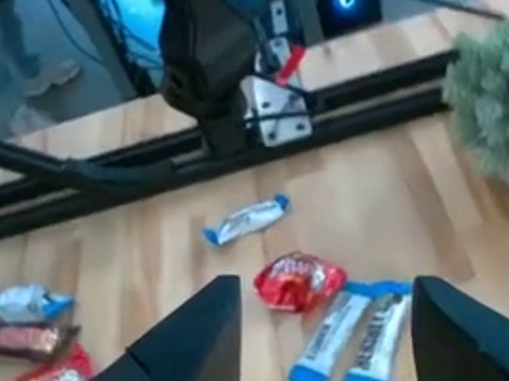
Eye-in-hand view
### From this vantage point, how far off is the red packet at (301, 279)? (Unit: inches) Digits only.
19.1

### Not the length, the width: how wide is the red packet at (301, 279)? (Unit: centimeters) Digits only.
5.8

